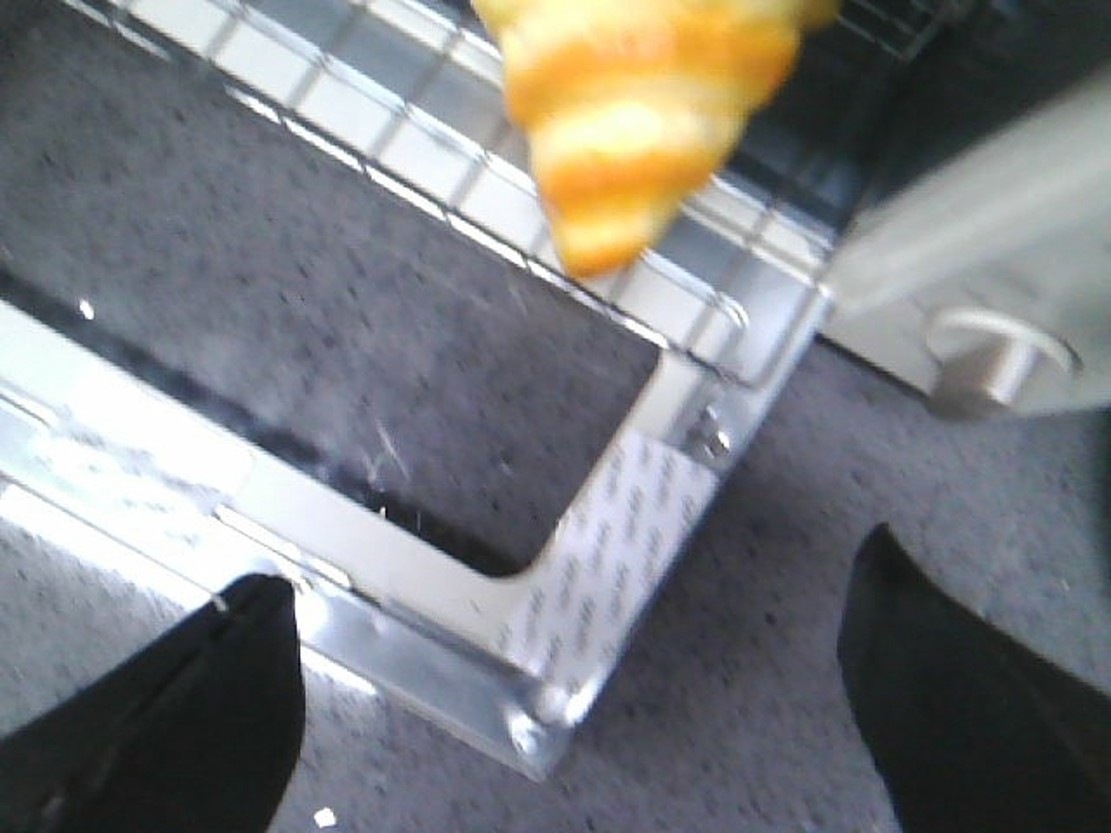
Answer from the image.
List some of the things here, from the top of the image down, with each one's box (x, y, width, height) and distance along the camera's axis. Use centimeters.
- orange croissant: [474, 0, 363, 278], 18.0 cm
- silver metal rack: [0, 0, 835, 777], 24.7 cm

